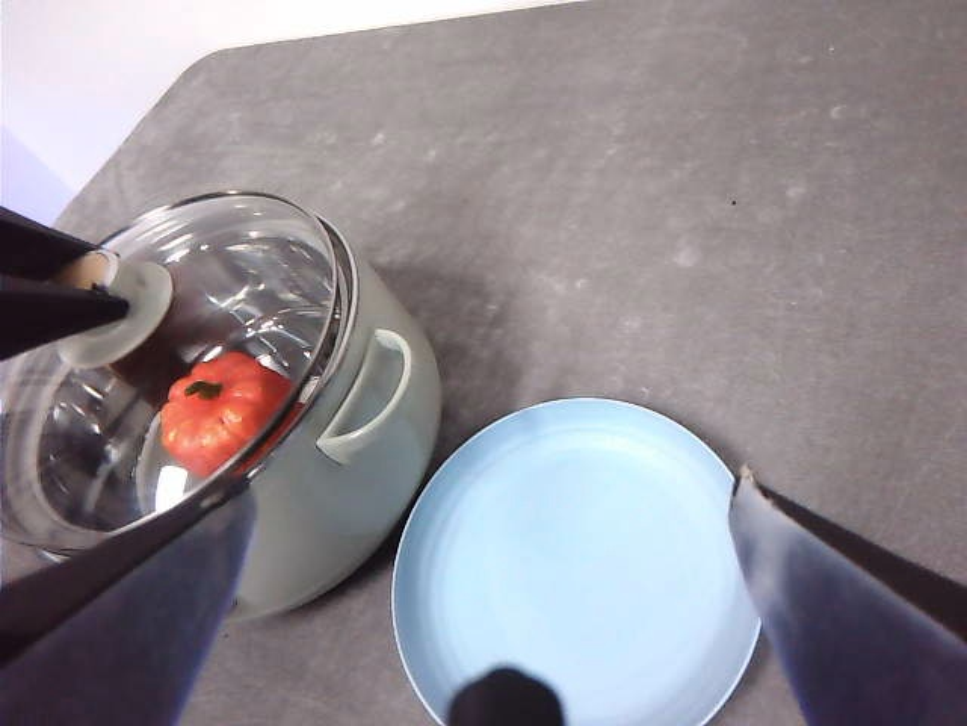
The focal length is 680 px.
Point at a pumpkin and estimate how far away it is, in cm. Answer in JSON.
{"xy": [225, 412], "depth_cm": 39.4}
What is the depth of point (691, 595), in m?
0.35
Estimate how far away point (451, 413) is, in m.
0.47
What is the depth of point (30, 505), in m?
0.37
